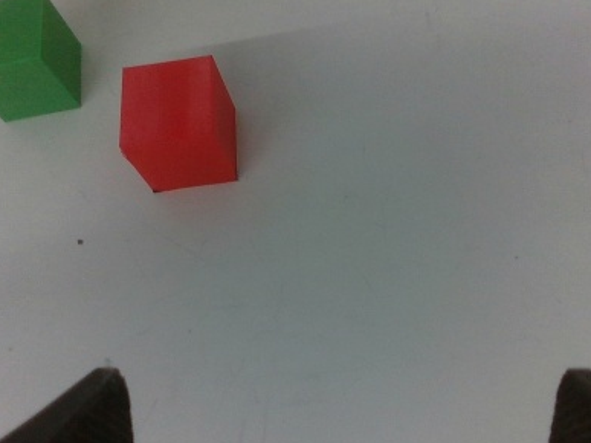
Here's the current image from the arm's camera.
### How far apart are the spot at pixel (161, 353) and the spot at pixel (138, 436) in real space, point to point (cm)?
4 centimeters

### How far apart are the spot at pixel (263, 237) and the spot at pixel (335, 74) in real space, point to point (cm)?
11 centimeters

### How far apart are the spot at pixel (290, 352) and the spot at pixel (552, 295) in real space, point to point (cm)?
13 centimeters

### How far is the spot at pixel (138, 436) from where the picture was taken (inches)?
13 inches

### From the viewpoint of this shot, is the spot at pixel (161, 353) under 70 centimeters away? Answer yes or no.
Yes

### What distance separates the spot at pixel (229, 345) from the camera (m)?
0.35 meters

